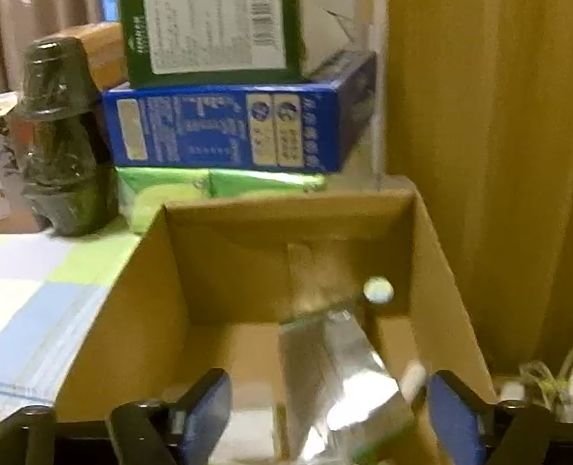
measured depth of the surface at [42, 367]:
45 cm
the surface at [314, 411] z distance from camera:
32 cm
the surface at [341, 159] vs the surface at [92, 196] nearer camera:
The surface at [341, 159]
